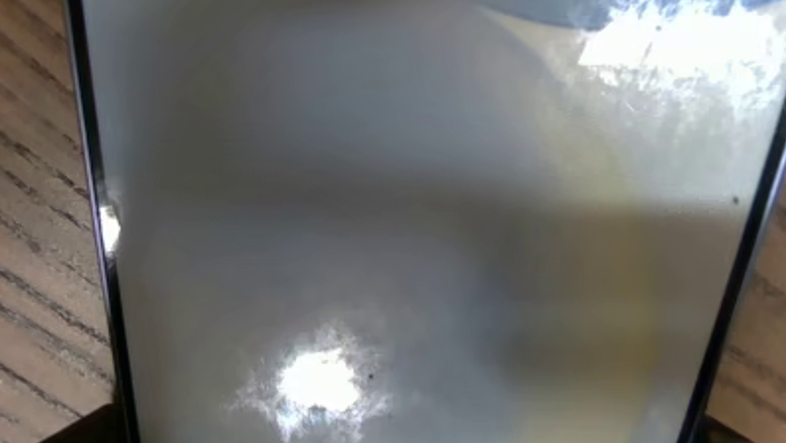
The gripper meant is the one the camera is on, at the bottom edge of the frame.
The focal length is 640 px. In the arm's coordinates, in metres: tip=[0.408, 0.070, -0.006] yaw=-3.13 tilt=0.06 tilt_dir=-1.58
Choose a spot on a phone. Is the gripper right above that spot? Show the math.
Phone: at (445, 66)
Where the gripper would land: (404, 441)
Offset right in the image ≈ 0.005 m
Offset up in the image ≈ 0.056 m
Image right, in the arm's axes = (cos(yaw), sin(yaw)) = (cos(-3.13), sin(-3.13)) = (-1.000, -0.012)
Image up, in the arm's axes = (-sin(yaw), cos(yaw)) = (0.012, -1.000)
Move = offset right * image right + offset up * image up = 0.005 * (-1.000, -0.012) + 0.056 * (0.012, -1.000) = (-0.004, -0.056) m
Target = tip + move = (0.408, 0.070) + (-0.004, -0.056) = (0.404, 0.014) m
Length of the move = sqrt((-0.004)^2 + (-0.056)^2) = 0.056 m
Lined up (within 0.02 m)? 0.056 >= 0.02, so no
